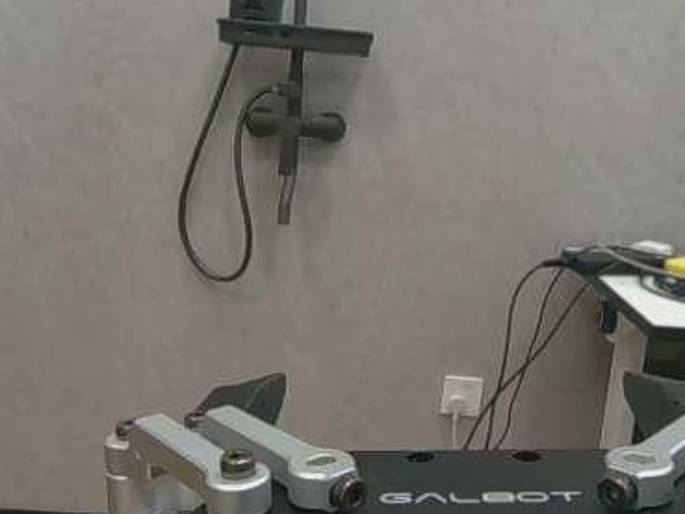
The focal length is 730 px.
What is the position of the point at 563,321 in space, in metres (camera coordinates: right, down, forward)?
(0.466, 0.138, 1.516)

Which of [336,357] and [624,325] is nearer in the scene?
[624,325]

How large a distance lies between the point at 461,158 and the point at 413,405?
1.770 ft

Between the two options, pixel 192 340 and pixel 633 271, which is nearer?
pixel 633 271

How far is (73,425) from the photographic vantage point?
162.4 centimetres

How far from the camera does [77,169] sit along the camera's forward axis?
4.915ft

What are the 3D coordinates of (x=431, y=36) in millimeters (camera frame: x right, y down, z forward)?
(175, -433, 1409)

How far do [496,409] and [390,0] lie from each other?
2.873ft

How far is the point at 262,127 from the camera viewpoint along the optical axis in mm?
1404

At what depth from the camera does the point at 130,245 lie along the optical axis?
1.529 meters

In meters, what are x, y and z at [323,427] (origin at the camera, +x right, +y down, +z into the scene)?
(-0.036, 0.366, 1.606)

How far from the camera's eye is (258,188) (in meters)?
1.490

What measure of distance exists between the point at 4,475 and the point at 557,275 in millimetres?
1245

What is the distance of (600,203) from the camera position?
1469 millimetres

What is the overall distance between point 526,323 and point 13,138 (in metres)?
1.092

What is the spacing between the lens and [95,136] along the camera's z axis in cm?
148.1

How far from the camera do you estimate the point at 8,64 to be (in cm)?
145.7

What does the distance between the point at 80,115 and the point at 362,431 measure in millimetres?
865

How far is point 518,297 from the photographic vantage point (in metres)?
1.516

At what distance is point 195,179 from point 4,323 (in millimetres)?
499

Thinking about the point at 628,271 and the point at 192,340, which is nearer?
the point at 628,271
